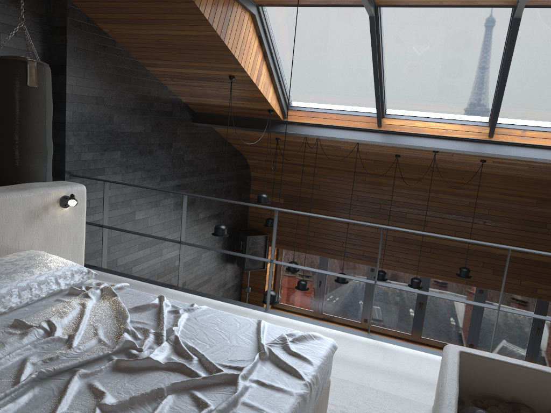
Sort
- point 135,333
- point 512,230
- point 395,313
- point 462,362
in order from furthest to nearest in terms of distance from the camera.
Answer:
point 395,313 > point 512,230 > point 462,362 > point 135,333

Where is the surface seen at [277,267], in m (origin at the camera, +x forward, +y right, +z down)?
(9.78, 0.05, 1.27)

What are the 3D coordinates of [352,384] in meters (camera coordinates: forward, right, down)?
(2.76, 0.45, 1.04)

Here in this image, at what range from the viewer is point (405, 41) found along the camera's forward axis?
5.12m

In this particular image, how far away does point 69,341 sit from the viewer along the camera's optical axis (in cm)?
210

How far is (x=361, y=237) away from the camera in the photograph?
8576mm

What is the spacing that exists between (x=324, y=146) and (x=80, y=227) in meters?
4.51

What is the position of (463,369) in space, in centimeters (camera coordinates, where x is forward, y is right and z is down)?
(249, 98, 86)

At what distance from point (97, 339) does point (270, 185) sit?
7.07 metres

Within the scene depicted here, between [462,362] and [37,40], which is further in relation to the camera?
[37,40]

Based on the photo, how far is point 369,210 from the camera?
27.8 ft

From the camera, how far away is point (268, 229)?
9238mm

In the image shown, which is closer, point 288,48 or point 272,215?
point 288,48

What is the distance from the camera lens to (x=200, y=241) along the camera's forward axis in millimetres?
7738

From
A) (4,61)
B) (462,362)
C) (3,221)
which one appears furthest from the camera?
(4,61)

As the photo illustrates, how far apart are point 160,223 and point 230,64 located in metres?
2.53

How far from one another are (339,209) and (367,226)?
578 mm

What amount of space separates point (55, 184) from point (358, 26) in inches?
140

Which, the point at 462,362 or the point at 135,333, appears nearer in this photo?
the point at 135,333

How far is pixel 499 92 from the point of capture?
5.04 metres

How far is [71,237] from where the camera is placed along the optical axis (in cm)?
328

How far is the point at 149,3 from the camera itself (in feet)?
14.2

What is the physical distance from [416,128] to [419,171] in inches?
61.1
